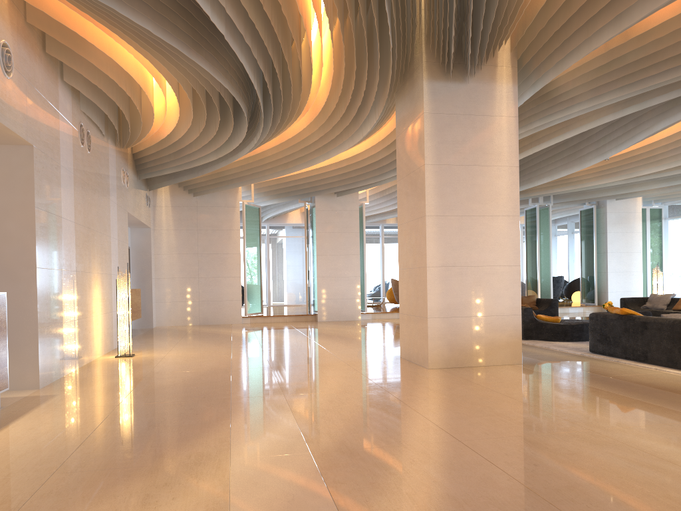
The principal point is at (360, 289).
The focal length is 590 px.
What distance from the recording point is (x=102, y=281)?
950 centimetres

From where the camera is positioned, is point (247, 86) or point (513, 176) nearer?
point (513, 176)

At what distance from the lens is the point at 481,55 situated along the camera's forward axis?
279 inches

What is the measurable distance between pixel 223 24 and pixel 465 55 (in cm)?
291

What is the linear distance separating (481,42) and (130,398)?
5.66 m

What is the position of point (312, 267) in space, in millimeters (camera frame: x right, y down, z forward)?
(-1443, -644, 17476)

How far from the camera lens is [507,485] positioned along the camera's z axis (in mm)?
3080

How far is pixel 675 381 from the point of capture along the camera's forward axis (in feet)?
19.8

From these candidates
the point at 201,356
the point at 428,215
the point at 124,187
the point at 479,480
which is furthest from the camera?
the point at 124,187

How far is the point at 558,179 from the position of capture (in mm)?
16029

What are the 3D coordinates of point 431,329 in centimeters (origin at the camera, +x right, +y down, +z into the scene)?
(86, 49, 722)

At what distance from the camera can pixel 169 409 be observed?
16.9ft

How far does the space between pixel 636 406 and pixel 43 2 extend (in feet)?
22.6

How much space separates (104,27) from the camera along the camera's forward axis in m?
6.76

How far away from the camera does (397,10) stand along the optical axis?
7.49 meters

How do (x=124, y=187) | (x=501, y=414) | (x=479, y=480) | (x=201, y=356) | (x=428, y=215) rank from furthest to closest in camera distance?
(x=124, y=187) → (x=201, y=356) → (x=428, y=215) → (x=501, y=414) → (x=479, y=480)

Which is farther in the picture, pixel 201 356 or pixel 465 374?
pixel 201 356

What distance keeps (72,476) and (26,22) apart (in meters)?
5.11

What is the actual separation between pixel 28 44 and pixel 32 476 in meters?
4.89

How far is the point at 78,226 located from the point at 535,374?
20.5 feet

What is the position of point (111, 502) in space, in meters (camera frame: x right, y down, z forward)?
(-1.25, 1.06, 2.95)

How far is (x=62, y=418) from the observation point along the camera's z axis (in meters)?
4.86

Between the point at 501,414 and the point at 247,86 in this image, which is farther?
the point at 247,86
